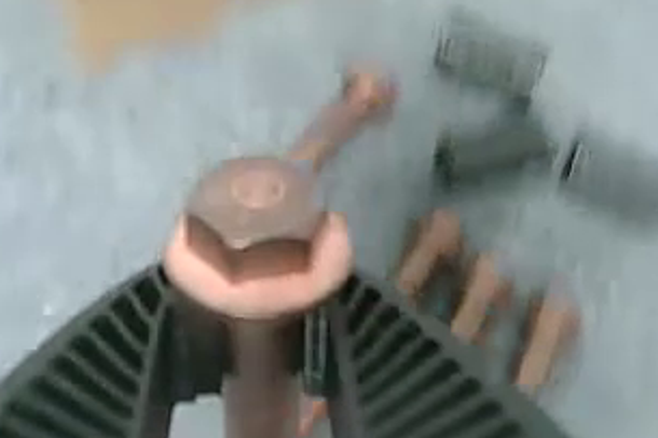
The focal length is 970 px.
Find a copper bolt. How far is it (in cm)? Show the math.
Pixel: (551, 322)
Edge pixels: (541, 389), (557, 296)
Apparent span = sqrt((557 - 541)^2 + (389 - 296)^2) = 94 px
Real span ≈ 2.6 cm
Distance = focal length * real span / apparent span = 970 * 2.6 / 94 = 26.8 cm
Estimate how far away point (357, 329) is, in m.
0.113
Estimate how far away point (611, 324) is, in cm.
29.3
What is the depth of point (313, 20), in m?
0.339
